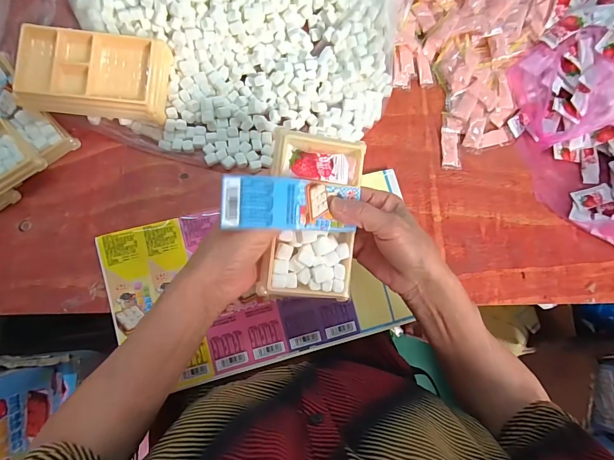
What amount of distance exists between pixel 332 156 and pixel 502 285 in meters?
0.280

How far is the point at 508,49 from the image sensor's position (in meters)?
0.446

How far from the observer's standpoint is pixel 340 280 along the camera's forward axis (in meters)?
0.296

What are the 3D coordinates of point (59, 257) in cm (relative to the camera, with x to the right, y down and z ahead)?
(-25.4, 2.8, 35.1)

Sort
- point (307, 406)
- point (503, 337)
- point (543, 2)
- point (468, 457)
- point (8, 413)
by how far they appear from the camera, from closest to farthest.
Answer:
point (468, 457)
point (307, 406)
point (8, 413)
point (543, 2)
point (503, 337)

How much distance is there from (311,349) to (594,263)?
0.365 meters

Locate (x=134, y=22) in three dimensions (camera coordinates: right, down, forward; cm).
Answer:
(-19.1, -22.9, 37.9)

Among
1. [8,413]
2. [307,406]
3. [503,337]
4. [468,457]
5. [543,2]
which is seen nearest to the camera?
[468,457]

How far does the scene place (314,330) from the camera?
379 mm

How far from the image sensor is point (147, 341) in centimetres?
25.5

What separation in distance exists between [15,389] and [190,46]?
1.304 feet

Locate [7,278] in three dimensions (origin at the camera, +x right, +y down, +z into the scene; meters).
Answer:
(-0.302, 0.049, 0.343)

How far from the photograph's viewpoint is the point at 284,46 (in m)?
0.418

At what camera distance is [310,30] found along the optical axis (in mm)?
435

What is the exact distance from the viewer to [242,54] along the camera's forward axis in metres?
0.406

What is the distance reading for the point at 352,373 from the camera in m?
0.328

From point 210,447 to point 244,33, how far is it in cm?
40.9

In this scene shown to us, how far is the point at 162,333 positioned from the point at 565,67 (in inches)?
21.48

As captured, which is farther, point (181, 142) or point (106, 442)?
point (181, 142)

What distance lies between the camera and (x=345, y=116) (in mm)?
420

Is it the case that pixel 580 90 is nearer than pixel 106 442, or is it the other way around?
pixel 106 442

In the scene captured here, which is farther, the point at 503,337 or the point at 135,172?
the point at 503,337

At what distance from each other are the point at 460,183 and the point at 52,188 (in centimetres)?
46.5
